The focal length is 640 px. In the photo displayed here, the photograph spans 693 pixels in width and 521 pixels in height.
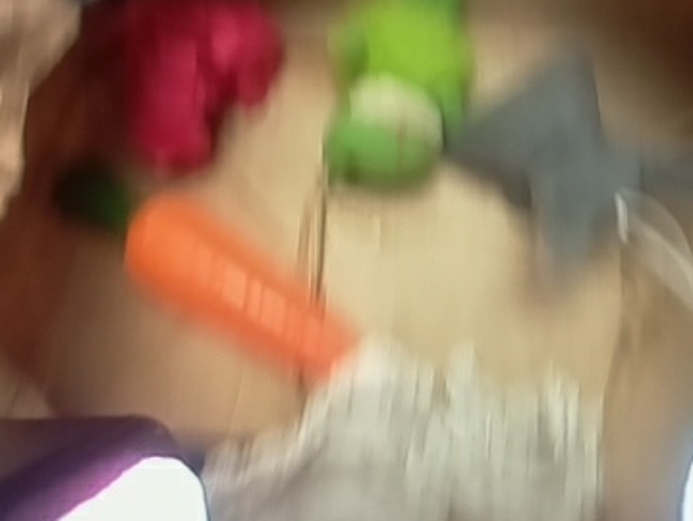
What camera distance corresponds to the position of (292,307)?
22.2 cm

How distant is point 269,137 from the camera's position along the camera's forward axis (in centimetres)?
24.9

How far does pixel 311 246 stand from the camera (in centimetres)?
24.0

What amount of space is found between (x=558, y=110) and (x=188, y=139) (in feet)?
0.438

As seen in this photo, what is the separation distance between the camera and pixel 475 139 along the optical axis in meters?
0.227

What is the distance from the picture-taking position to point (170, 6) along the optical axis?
231mm

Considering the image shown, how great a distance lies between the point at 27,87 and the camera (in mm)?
169

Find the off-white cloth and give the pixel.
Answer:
[427, 456]

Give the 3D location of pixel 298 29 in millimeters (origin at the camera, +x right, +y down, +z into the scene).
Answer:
(-20, -92, 253)

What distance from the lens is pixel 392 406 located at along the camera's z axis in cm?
20.6

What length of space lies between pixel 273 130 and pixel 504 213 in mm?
95

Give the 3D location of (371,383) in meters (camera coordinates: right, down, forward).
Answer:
(0.008, 0.039, 0.207)

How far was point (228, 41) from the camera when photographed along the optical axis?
9.18 inches

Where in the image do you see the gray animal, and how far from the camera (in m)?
[570,164], 0.214 m

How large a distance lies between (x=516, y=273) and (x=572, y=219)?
0.100 feet

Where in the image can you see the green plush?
[396, 78]
